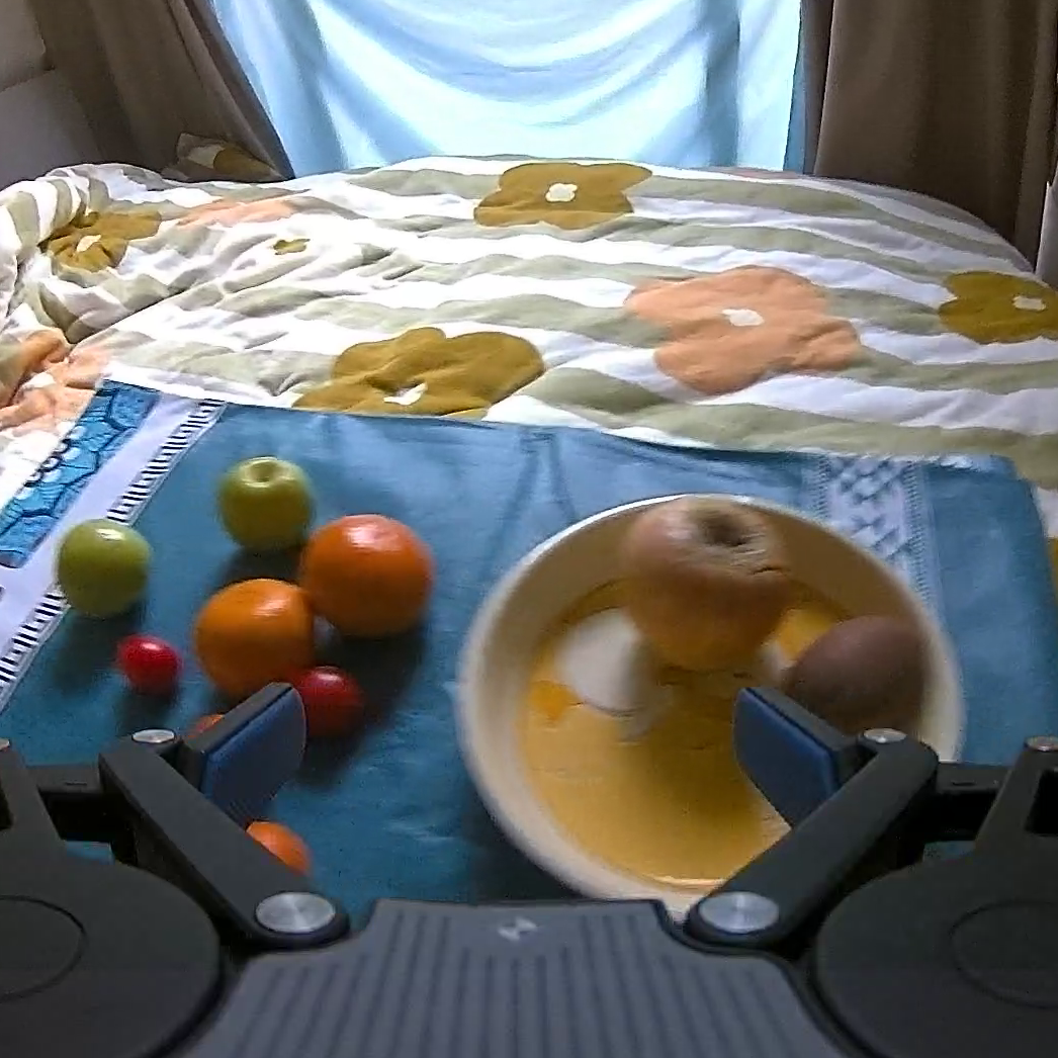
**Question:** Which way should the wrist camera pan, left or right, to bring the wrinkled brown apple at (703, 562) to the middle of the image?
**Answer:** right

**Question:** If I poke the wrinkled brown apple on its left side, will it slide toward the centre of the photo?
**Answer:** no

